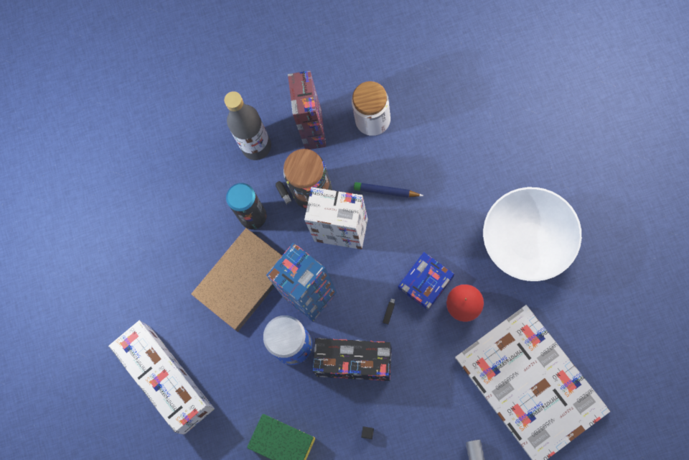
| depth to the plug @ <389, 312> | 1.8 m |
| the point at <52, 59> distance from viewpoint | 2.0 m |
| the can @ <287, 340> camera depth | 1.6 m |
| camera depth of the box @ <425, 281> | 1.7 m |
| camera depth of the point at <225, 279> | 1.8 m |
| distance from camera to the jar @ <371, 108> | 1.7 m |
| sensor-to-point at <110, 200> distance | 1.9 m |
